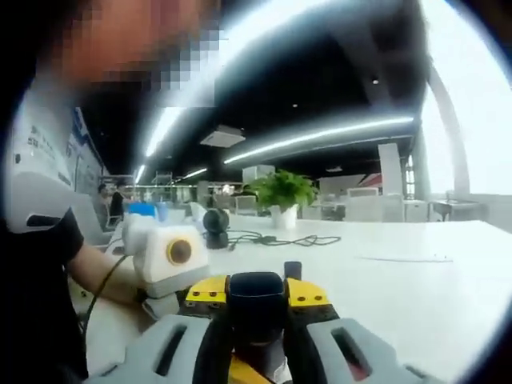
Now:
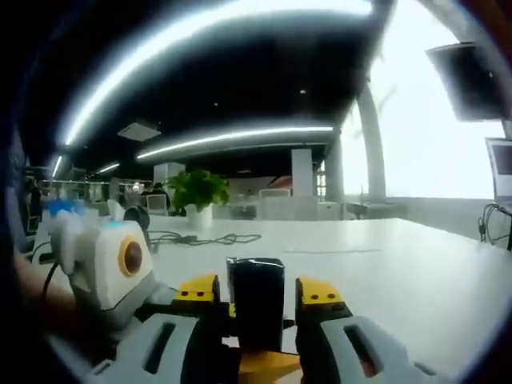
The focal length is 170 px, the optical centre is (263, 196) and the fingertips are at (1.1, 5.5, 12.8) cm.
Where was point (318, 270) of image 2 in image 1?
[384, 280]
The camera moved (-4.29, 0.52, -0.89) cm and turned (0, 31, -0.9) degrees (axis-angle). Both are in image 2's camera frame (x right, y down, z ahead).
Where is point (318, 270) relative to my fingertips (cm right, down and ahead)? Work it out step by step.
Match in image 1: (384, 280)
Lens distortion: too large to triangulate
Estimated depth ≈ 32.9 cm
Right of the camera ≈ 11.9 cm
Down from the camera ≈ 15.8 cm
From the fingertips = (right, down, depth) - fingertips = (11.9, 15.8, 32.9) - (1.1, 5.5, 12.8) = (10.8, 10.3, 20.1) cm
Is that point where the fingertips would close? no
